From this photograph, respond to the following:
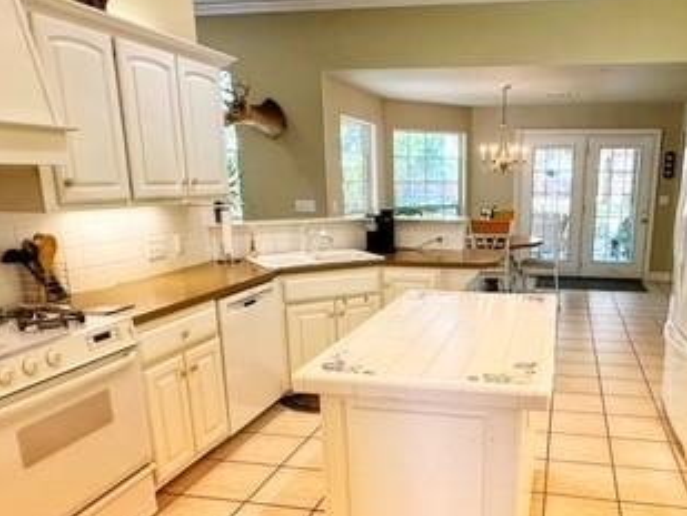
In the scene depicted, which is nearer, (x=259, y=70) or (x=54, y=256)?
(x=54, y=256)

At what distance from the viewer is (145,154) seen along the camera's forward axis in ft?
10.1

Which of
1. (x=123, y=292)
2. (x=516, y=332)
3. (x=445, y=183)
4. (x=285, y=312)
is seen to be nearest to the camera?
(x=516, y=332)

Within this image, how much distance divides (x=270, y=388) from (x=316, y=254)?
1.15 metres

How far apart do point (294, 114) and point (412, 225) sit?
1523 mm

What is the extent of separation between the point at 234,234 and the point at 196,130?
2.82 ft

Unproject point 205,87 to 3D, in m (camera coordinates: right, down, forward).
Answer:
(-0.70, -0.91, 3.52)

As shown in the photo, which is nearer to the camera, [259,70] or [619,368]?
[619,368]

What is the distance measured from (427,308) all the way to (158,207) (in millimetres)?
1828

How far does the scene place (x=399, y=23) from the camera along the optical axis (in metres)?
5.06

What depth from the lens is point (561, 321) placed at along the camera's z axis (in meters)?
5.54

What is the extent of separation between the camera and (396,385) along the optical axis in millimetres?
1617

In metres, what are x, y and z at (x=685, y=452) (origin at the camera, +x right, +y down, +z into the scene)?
(1.78, 1.01, 2.64)

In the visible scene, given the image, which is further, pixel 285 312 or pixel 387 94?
pixel 387 94

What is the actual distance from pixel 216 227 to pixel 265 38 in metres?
2.22

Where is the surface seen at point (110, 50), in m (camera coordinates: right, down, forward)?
(-0.96, -0.88, 2.91)

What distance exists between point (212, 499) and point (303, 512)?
46 centimetres

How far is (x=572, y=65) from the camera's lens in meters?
4.62

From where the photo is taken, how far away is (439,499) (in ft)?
5.44

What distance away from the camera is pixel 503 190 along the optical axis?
27.1ft

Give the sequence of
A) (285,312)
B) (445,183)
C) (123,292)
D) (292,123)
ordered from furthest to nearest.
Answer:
1. (445,183)
2. (292,123)
3. (285,312)
4. (123,292)

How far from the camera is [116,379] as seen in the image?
2427 mm

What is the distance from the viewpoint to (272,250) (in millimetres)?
4374
